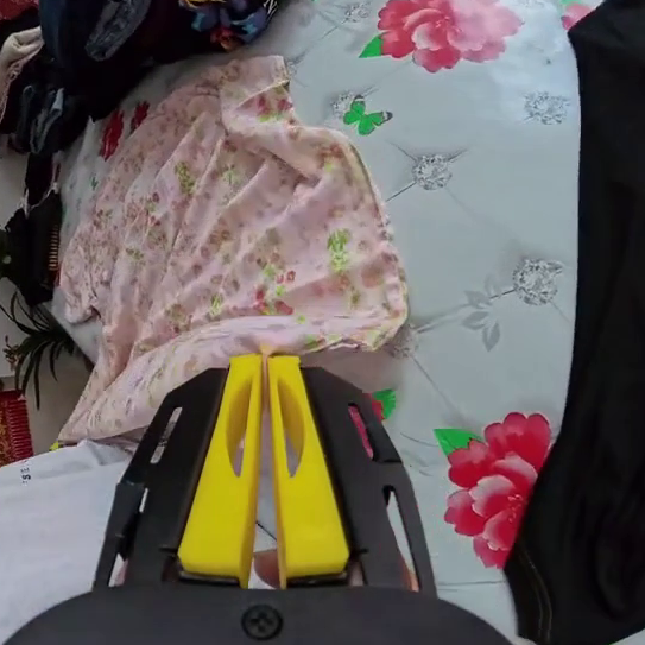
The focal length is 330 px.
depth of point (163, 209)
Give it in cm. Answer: 54.6 centimeters.
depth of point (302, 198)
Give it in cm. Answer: 38.1 centimeters.
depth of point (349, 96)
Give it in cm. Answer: 37.2 centimeters.
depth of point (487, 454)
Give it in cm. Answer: 29.2 centimeters.
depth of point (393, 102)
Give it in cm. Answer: 34.4 centimeters.
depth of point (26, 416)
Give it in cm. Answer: 185.9 centimeters.
